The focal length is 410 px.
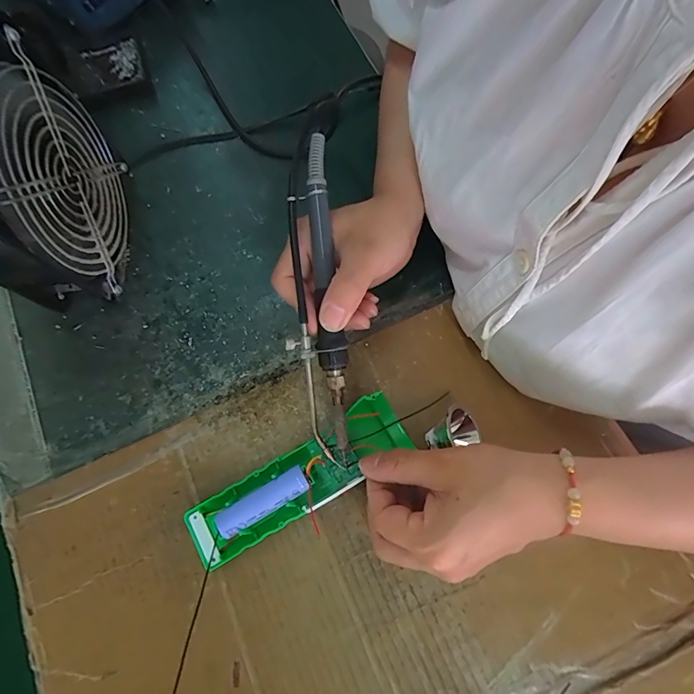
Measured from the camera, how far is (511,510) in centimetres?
21.4

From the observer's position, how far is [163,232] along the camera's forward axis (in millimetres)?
362

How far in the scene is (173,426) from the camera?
1.029 feet

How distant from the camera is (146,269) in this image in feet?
1.16

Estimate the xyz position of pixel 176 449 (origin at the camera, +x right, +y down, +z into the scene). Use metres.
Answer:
(-0.126, 0.076, 0.307)

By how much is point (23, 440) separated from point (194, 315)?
0.15 meters

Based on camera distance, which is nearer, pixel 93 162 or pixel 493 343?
pixel 493 343

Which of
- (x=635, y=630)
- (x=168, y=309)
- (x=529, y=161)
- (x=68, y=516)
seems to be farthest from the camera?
(x=168, y=309)

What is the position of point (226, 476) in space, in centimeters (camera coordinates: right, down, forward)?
(-8.8, 9.5, 30.3)

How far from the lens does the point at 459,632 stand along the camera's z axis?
26.8cm

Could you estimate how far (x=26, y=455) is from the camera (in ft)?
1.01

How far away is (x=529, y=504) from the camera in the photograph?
0.703 ft

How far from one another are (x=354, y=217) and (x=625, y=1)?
0.16 metres

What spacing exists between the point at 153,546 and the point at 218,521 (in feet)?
0.20

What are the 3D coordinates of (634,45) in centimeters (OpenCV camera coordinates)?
(11.1, -11.7, 16.1)

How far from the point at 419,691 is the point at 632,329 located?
0.25 meters

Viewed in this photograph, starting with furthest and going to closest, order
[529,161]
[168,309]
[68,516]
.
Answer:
[168,309], [68,516], [529,161]

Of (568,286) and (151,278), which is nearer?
(568,286)

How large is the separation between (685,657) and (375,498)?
20.7 centimetres

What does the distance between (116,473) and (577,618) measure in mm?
328

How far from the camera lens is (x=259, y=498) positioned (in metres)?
0.27

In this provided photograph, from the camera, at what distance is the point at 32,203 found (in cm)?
24.6

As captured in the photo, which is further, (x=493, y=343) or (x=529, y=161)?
(x=493, y=343)
